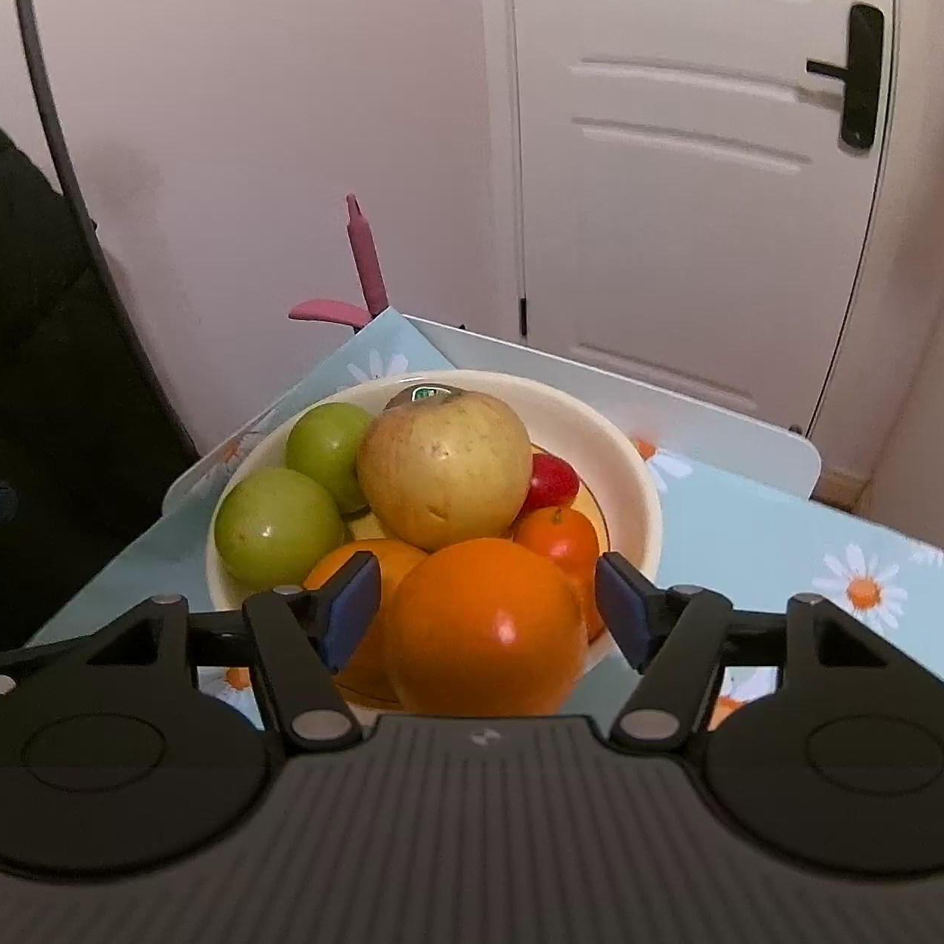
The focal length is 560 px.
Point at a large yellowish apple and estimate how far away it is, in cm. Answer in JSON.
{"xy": [444, 465], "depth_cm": 19.9}
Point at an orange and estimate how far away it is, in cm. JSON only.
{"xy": [485, 627], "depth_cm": 12.8}
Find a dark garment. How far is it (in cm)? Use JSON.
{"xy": [7, 370], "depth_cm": 34.8}
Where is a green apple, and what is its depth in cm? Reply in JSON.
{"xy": [278, 519], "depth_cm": 20.8}
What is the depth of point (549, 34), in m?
0.931
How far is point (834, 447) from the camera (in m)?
1.130
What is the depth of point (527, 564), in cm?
14.5
